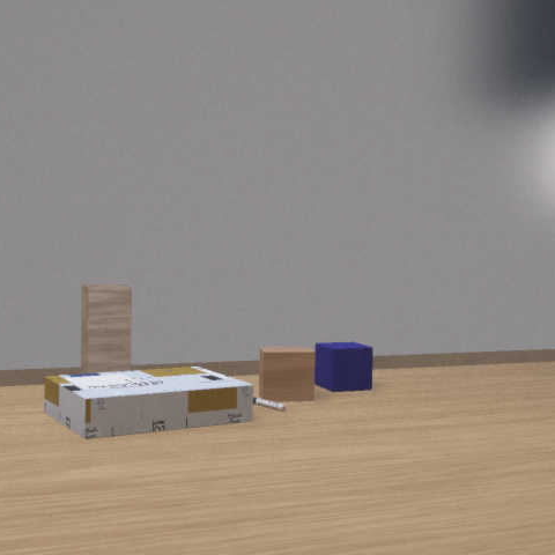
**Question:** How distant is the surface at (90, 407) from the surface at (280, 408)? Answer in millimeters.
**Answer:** 229 mm

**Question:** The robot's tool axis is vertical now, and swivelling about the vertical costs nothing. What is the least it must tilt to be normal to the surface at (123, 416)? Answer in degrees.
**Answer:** 90 degrees

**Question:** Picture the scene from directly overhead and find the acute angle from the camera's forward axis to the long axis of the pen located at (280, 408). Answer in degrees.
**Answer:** 38 degrees

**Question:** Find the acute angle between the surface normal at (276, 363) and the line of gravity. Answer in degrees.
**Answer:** 90 degrees

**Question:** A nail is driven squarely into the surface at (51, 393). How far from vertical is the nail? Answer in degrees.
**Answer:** 90 degrees

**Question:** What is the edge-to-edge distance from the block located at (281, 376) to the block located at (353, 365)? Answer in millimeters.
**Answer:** 38 mm

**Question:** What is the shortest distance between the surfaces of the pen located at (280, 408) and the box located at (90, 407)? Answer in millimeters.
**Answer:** 42 mm

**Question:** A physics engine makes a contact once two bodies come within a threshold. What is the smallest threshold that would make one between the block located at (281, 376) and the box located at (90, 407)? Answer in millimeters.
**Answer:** 63 mm

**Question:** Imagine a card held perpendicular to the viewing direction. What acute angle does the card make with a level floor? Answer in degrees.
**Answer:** 87 degrees

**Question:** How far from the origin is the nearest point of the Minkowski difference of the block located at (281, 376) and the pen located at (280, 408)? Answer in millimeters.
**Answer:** 12 mm

